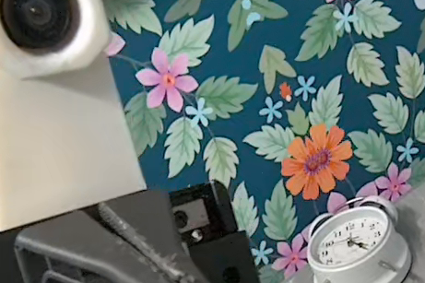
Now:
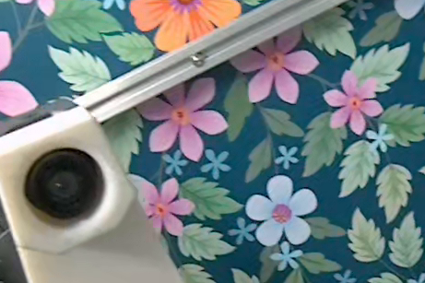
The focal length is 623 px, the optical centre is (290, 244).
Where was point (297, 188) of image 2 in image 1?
hidden
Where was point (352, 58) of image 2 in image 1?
[159, 35]
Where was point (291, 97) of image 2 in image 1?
hidden
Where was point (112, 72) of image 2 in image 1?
out of view
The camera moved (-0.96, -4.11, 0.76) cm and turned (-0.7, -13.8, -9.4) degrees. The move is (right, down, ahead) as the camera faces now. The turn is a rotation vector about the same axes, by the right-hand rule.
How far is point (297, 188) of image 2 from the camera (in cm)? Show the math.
In image 1: hidden, so can't triangulate
Estimated depth ≈ 76.7 cm
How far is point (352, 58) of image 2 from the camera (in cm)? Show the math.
In image 1: (159, 35)
Lens distortion: small, but non-square pixels can throw off triangulation
Estimated depth ≈ 71.3 cm
